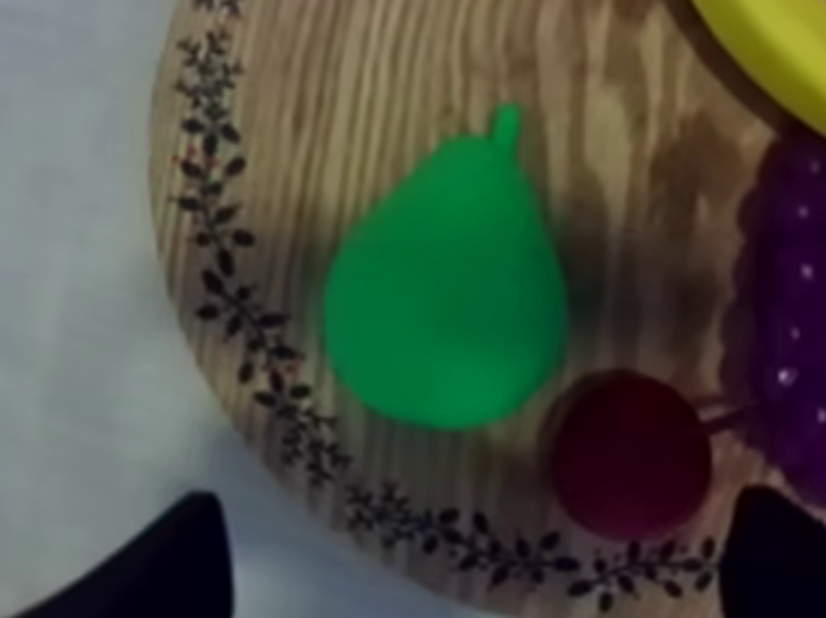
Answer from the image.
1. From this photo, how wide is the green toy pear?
approx. 0.064 metres
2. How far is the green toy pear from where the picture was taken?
approx. 0.224 metres
